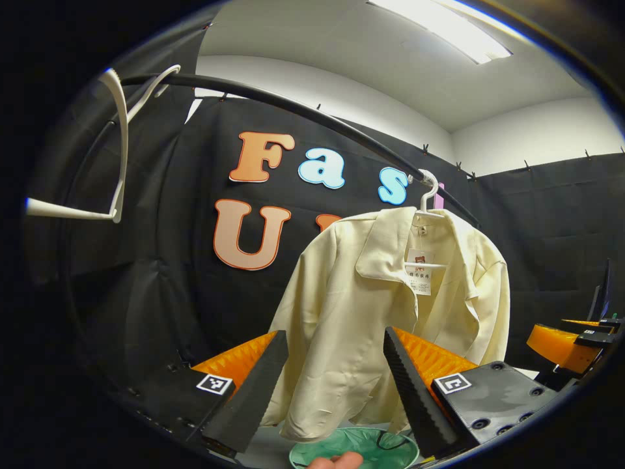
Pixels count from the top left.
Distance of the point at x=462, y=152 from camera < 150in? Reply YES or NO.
YES
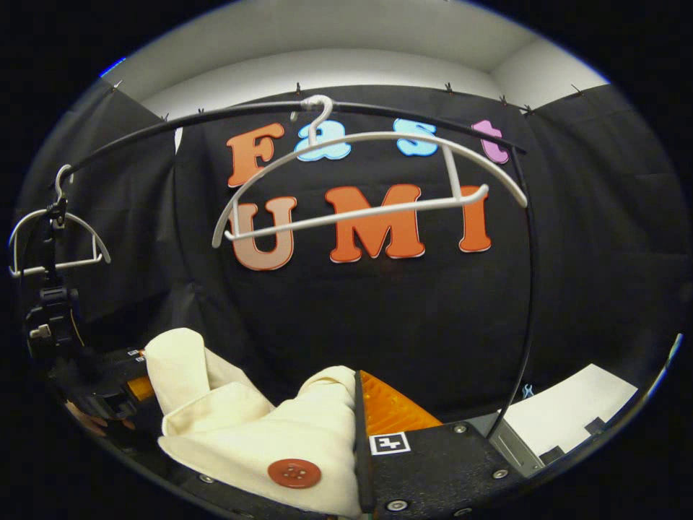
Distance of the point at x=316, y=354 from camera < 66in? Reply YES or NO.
YES
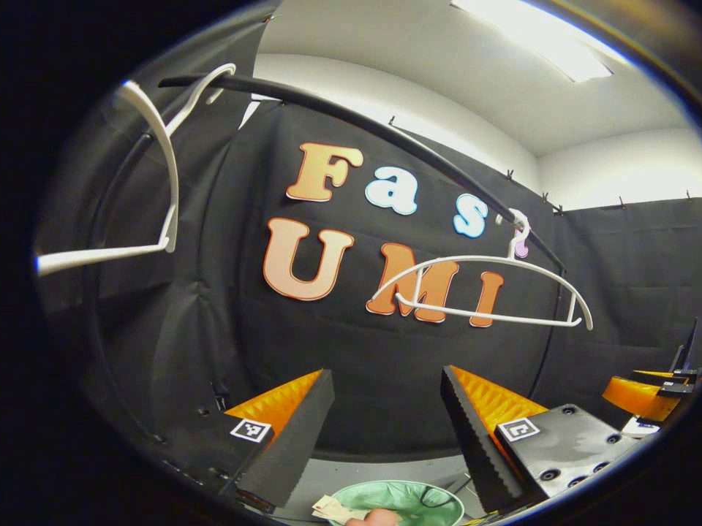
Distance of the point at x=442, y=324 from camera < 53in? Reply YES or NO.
YES
